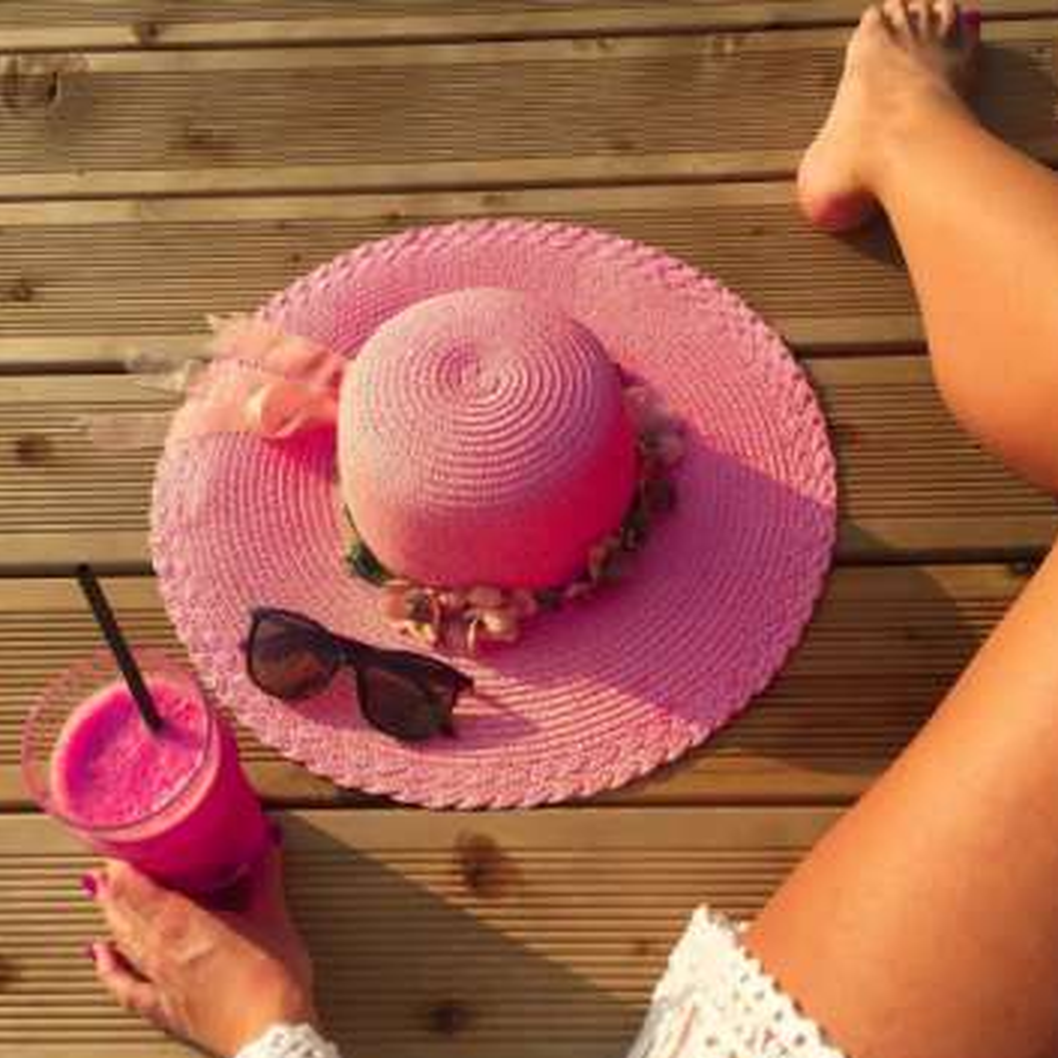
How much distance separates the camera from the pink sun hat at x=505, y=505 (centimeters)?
111.0 cm

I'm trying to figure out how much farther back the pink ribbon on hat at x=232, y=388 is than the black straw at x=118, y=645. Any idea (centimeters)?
27.3 cm

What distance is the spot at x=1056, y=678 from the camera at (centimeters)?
99.0 cm

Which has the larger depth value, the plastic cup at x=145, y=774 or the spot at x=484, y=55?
The spot at x=484, y=55

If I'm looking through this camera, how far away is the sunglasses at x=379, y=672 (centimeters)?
114.5 cm

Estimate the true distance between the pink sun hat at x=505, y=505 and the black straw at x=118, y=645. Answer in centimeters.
24.3 cm

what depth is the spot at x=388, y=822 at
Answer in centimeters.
118.5 cm

